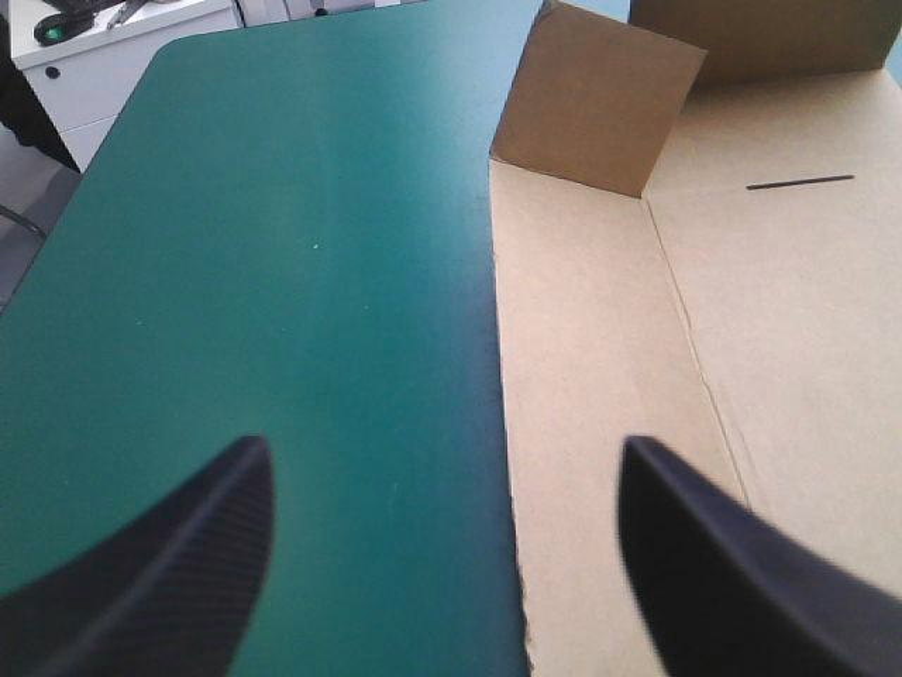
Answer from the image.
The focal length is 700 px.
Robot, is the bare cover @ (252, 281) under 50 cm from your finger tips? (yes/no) Yes.
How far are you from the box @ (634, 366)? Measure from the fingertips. 0.214 m.
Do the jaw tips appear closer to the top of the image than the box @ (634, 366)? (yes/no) No.
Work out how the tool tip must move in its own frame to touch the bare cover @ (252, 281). Left: 0.113 m, down: 0.062 m and forward: 0.291 m.
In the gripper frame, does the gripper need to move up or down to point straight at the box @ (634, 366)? Down.
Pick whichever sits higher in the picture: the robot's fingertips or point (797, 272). Point (797, 272).
